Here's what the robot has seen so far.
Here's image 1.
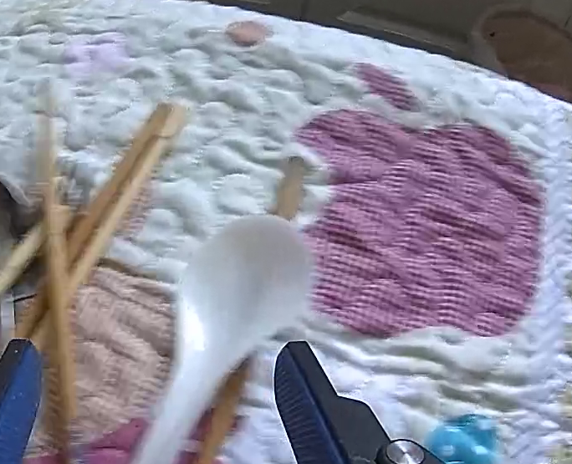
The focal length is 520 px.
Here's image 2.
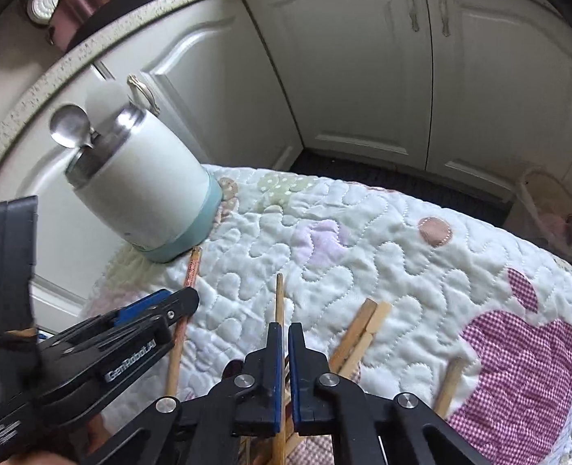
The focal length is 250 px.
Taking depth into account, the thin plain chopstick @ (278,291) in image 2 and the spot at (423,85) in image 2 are 64.4 cm apart.
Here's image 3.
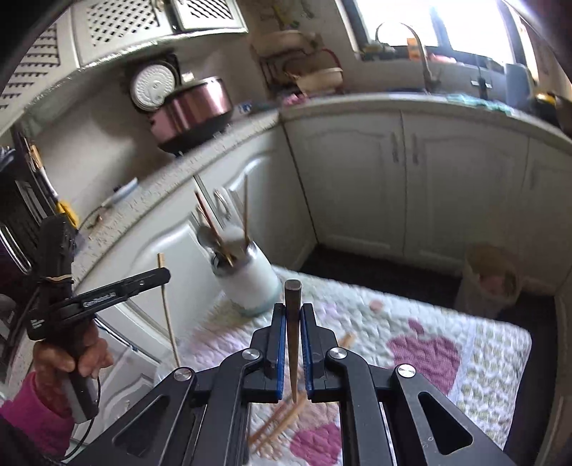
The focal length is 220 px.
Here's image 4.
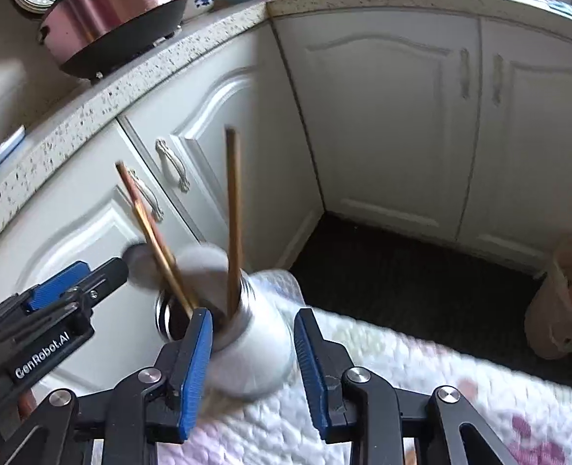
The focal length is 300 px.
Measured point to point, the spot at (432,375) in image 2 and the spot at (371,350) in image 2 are 4.3 cm apart.
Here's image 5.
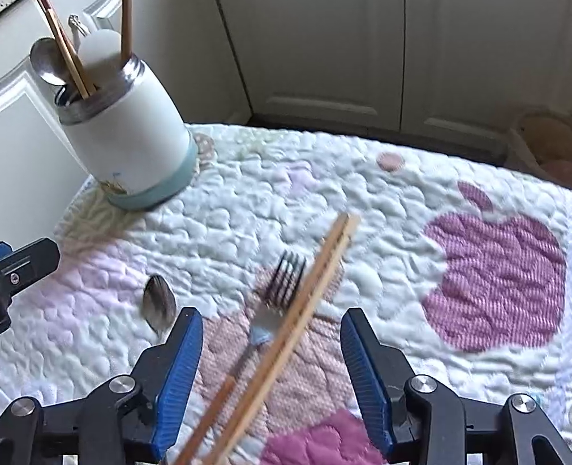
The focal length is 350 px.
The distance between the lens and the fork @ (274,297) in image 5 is 24.4 cm.
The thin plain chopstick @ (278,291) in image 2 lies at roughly 16.2 cm from the camera.
